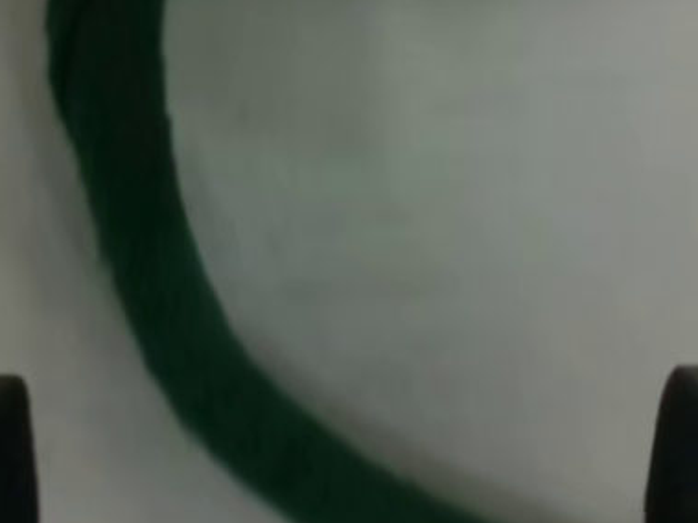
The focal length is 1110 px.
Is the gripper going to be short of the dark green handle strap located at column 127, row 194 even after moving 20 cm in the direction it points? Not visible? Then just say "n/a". Nope
